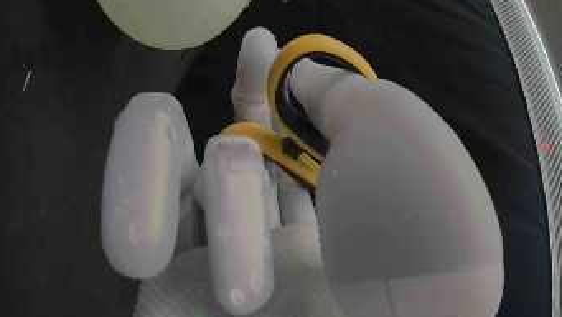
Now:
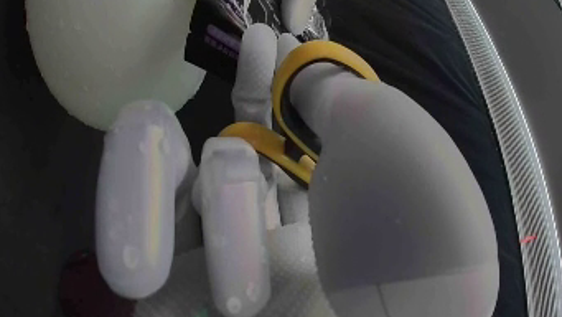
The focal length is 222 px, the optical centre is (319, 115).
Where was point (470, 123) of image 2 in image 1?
[482, 33]
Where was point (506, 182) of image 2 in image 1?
[520, 88]
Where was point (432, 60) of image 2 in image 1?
out of view
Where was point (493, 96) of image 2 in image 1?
[502, 6]
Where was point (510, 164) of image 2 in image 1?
[523, 72]
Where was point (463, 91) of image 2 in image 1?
[473, 3]
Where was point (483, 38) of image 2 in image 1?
out of view
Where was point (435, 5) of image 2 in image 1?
out of view
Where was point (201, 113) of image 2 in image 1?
[224, 59]
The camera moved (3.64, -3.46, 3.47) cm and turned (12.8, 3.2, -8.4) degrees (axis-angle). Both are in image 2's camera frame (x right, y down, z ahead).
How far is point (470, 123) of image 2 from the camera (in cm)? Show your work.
In image 1: (482, 33)
Lens distortion: too large to triangulate
Depth ≈ 117.4 cm
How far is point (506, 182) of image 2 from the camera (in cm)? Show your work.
In image 1: (520, 88)
Lens distortion: too large to triangulate
Depth ≈ 109.0 cm
